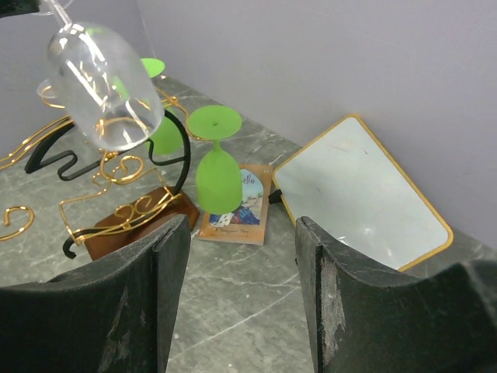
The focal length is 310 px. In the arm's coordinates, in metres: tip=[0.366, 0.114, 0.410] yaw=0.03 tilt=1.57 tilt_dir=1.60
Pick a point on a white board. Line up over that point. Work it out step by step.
White board: at (342, 182)
Going straight down, the gripper lands at: (263, 363)
Offset right in the picture: about 0.151 m
Offset up in the picture: about 0.274 m
Picture right, in the arm's axes = (cos(yaw), sin(yaw)) = (cos(0.03), sin(0.03)) = (1.000, 0.030)
Picture up, in the arm's axes = (-sin(yaw), cos(yaw)) = (-0.030, 1.000)
Move = offset right * picture right + offset up * picture up = 0.151 * (1.000, 0.030) + 0.274 * (-0.030, 1.000) = (0.143, 0.279) m
Target = tip + move = (0.366, 0.114) + (0.143, 0.279) = (0.509, 0.393) m
Distance to move = sqrt(0.143^2 + 0.279^2) = 0.314 m
Lined up before the move (within 0.02 m)? 0.314 >= 0.02, so no
